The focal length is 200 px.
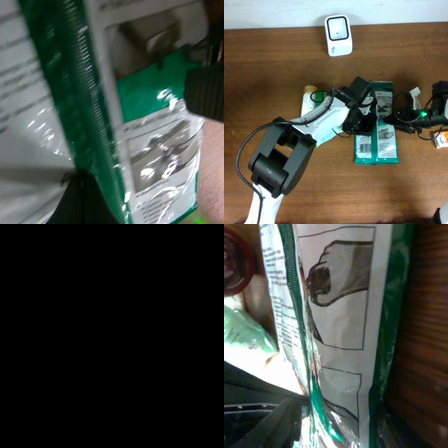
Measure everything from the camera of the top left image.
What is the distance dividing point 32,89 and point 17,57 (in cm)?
1.2

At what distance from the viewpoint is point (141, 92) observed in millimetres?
104

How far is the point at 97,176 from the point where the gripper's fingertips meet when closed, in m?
0.014

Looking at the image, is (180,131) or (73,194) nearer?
(73,194)

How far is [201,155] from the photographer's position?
182 millimetres

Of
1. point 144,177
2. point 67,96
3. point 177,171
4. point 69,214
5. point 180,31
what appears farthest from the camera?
point 177,171

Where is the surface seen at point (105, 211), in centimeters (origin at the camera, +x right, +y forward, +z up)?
(-0.2, 6.3, -3.1)

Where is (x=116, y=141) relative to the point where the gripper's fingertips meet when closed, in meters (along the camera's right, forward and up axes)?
(0.016, 0.012, 0.019)

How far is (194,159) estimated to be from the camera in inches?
6.51

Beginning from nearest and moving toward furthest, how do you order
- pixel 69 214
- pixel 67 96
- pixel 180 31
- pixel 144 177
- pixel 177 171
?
pixel 69 214, pixel 67 96, pixel 180 31, pixel 144 177, pixel 177 171

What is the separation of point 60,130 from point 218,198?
0.781ft

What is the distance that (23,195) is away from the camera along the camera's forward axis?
84mm

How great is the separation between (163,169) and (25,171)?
96 mm

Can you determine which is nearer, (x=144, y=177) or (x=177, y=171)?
(x=144, y=177)

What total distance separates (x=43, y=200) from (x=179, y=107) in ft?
0.297

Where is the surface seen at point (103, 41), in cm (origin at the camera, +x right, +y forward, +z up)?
(-0.4, 8.2, 2.8)

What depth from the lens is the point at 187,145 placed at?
15.0 centimetres

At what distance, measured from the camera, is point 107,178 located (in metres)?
0.113

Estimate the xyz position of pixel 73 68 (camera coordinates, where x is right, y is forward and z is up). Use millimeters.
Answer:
(-15, 78, 17)

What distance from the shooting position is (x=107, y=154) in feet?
0.346

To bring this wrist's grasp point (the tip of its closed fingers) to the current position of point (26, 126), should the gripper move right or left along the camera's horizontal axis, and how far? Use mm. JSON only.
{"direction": "left", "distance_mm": 19}

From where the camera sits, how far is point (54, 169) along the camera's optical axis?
3.50 inches

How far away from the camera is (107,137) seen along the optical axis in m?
0.102

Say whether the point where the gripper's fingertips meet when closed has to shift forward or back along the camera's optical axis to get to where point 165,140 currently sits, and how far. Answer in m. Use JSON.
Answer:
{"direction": "forward", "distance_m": 0.038}

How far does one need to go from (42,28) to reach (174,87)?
7.7cm

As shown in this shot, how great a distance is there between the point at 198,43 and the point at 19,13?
9.1cm

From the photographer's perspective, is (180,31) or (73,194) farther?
(180,31)
